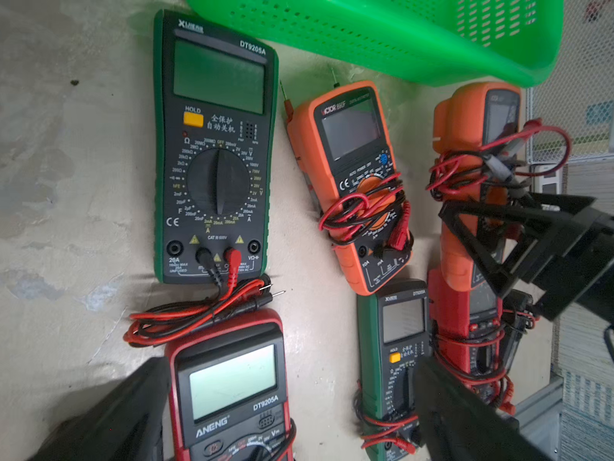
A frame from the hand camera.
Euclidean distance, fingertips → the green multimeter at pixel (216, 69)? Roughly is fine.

177mm

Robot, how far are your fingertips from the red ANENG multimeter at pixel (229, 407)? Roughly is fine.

120mm

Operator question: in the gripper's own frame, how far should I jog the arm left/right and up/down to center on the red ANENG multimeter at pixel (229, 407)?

left by 44mm, down by 102mm

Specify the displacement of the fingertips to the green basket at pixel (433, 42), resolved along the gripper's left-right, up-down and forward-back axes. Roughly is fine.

right by 97mm, up by 112mm, forward by 147mm

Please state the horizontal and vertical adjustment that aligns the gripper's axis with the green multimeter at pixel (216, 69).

left by 52mm, up by 96mm

